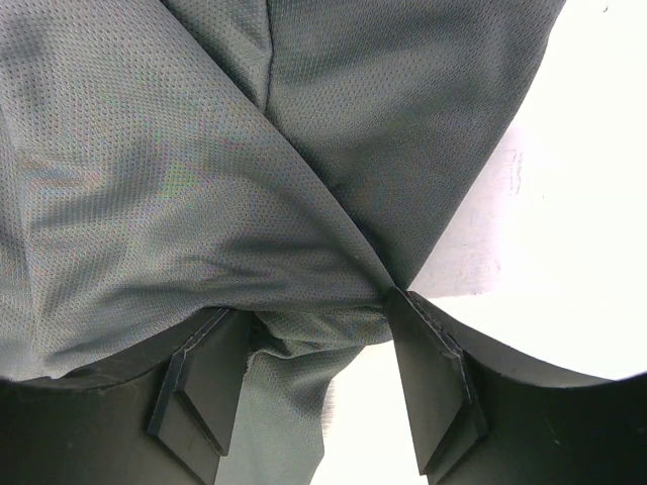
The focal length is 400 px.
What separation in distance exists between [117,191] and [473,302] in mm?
133

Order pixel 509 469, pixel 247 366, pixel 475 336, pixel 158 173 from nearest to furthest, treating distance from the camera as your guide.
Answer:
pixel 509 469 → pixel 475 336 → pixel 158 173 → pixel 247 366

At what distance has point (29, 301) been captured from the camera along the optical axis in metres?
0.134

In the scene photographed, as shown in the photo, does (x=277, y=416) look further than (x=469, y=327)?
Yes

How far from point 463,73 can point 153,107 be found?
8.5 cm

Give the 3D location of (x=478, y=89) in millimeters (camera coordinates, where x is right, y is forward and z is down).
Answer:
(45, 113, -43)

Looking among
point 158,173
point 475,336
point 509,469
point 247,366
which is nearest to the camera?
point 509,469

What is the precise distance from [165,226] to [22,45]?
0.187 ft

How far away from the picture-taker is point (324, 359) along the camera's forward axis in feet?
0.494

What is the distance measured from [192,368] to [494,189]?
113 mm

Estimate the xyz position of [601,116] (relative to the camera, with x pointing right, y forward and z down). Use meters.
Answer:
(0.091, 0.128, -0.041)

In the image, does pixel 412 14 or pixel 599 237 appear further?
pixel 599 237

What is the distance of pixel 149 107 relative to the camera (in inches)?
4.13

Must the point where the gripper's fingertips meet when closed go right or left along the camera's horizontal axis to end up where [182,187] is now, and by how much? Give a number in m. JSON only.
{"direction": "left", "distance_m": 0.038}

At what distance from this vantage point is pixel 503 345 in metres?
0.088

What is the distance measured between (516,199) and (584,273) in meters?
0.046

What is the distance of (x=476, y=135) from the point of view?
0.391ft

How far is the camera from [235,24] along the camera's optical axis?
0.101 metres

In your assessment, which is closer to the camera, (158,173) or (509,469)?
(509,469)

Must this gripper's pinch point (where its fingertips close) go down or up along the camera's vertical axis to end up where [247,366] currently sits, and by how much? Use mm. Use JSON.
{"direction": "down", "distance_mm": 26}

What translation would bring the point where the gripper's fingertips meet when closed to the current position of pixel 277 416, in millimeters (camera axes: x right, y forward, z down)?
(-15, 11, 52)

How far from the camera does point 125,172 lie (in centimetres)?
11.2

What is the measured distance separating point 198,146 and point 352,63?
47 mm

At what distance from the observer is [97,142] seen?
0.353ft

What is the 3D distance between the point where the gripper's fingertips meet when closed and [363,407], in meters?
0.070

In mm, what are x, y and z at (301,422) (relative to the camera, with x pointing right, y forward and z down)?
(-8, 163, 75)

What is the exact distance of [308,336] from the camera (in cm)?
13.9
